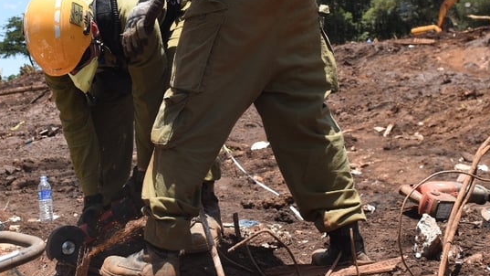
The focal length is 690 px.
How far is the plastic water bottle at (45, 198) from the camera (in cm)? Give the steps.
Edge pixels: (42, 175), (46, 221)
Physical span ~ 33.0 cm
Span in the image = sqrt((46 - 42)**2 + (221 - 175)**2) = 46 px
Depth = focal length * physical span / span in the image = 690 * 33.0 / 46 = 495.0 cm
